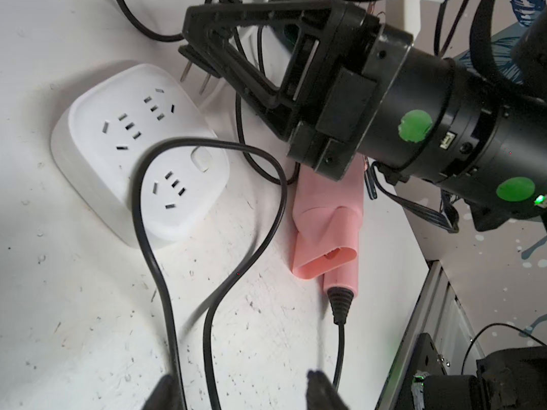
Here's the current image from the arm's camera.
Robot self-check: advance 31 centimetres in gripper direction; still short of the power strip located at 137,110? Write 1 for yes and 0 for no.
0

Is the closest approach of the TCP's axis to the power strip located at 137,110 within 5 centimetres? Write 1 for yes and 0 for no.
0

